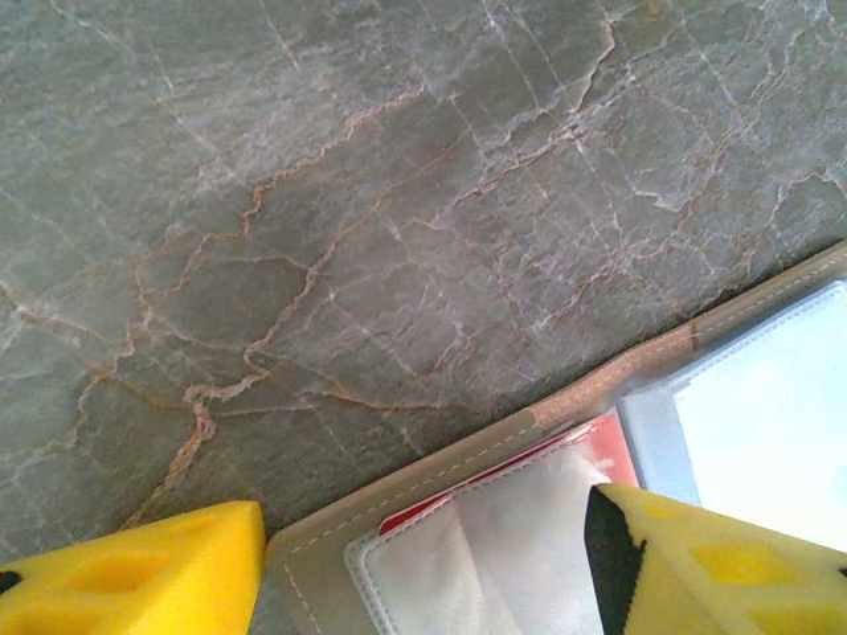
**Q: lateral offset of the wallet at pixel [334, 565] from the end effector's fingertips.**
18 mm to the left

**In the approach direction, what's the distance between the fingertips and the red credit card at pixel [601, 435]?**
21 mm

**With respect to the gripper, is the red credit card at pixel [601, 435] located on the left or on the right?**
Right

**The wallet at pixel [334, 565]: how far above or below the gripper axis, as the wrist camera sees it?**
16 mm down

